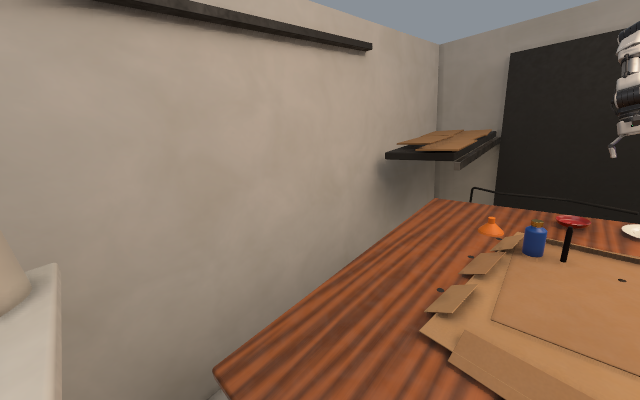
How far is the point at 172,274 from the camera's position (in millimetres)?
1072

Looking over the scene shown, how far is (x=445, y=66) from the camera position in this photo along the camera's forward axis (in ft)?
9.019

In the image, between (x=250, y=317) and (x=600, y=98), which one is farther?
(x=600, y=98)

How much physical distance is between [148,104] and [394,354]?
45.58 inches

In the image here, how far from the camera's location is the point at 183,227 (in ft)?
3.538

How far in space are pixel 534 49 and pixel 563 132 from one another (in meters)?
0.782

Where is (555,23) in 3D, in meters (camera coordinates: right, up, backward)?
(2.014, 1.510, -2.106)

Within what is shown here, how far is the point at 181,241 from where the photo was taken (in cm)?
108.0

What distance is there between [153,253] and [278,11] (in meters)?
1.301

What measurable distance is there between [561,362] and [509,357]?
110mm

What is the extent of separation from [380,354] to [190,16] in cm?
132.3

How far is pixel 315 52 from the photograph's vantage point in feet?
4.846

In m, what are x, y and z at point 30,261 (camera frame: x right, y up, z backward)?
(-0.904, -0.192, -0.769)

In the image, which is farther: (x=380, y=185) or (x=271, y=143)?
(x=380, y=185)

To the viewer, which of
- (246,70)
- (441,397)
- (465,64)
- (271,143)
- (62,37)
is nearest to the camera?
(441,397)

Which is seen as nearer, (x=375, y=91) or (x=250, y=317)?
(x=250, y=317)

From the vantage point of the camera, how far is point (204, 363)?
48.73 inches

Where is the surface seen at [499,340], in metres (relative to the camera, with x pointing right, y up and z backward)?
(0.428, -0.335, -0.588)

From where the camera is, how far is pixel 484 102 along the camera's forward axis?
2603 millimetres

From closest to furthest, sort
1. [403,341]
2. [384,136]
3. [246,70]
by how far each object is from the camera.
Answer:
[403,341] < [246,70] < [384,136]

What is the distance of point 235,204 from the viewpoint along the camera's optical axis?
1.240 meters

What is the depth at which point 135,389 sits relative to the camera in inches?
40.56

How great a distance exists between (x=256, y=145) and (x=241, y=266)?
2.116ft
